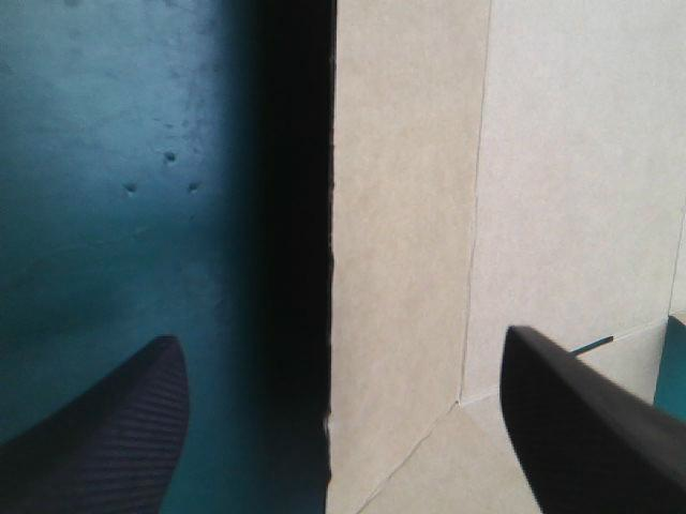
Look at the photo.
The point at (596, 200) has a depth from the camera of 10.5 in.
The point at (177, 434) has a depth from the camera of 4.4 in.
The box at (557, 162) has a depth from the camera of 9.5 in.
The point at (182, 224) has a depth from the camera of 6.0 in.
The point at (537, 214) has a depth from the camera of 9.6 in.
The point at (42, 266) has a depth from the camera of 5.3 in.
